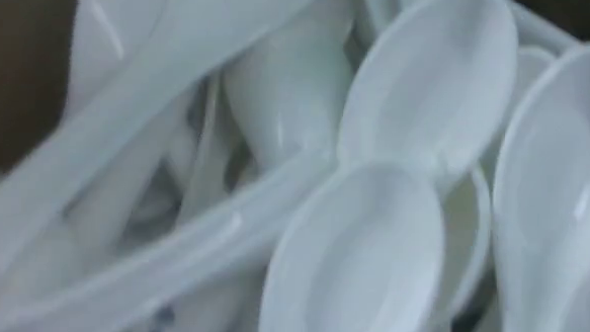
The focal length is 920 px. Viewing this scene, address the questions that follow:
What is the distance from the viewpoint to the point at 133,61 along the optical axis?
9.72 inches

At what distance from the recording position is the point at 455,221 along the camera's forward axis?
0.751 ft

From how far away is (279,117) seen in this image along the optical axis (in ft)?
0.81

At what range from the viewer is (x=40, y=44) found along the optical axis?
262 millimetres

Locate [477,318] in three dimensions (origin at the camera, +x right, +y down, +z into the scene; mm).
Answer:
(47, 39, 231)

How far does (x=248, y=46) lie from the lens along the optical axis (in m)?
0.26

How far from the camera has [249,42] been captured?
0.26 meters

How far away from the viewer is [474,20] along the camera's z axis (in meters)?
0.24

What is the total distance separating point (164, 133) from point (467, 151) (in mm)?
80

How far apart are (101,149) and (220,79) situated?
42 mm

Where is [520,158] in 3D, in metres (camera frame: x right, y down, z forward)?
(0.055, -0.002, 0.222)

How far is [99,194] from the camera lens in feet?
0.78

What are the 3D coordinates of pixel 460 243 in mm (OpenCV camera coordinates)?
(42, 19, 227)

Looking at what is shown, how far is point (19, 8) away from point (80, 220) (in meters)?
0.06

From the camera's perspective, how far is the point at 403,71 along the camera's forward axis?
0.778 ft
